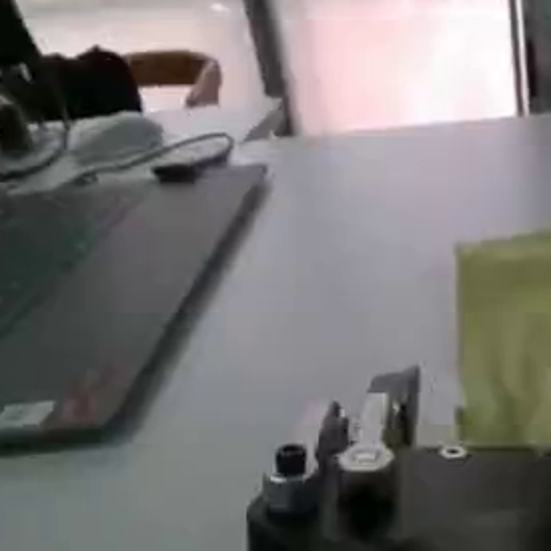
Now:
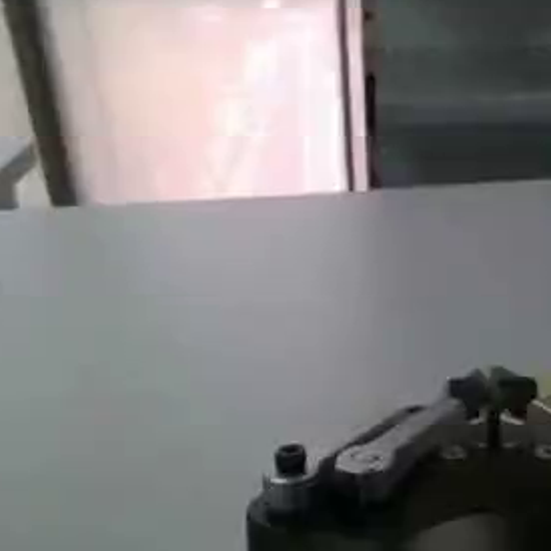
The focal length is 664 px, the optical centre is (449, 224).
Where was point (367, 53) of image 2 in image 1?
[526, 20]
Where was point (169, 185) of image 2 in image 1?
hidden
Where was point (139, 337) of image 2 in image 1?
[360, 197]
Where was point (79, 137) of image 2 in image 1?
[302, 114]
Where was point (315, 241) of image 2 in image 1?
[473, 147]
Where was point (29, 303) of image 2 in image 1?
[295, 184]
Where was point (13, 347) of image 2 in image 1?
[290, 203]
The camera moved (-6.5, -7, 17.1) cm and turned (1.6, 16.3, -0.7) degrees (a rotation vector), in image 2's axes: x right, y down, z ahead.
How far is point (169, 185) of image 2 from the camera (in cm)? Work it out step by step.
Same point in image 1: hidden, so can't triangulate
Depth ≈ 166.2 cm
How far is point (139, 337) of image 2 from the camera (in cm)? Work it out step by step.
Same point in image 1: (360, 197)
Lens distortion: small
With the camera's turn undone = (360, 197) rotated by (-1.6, -16.3, 0.7) degrees = (155, 212)
Parallax in y = 212 - 337 = -125 px
Pixels from centre = 212 - 224 = -12 px
Depth = (focal length × move down - pixels from centre × move ahead) / parallax = (664 × (-7) - (-12) × 17.1) / (-125) = (-4648 - (-205.2)) / (-125) = -4442.8 / (-125) = 35.5 cm
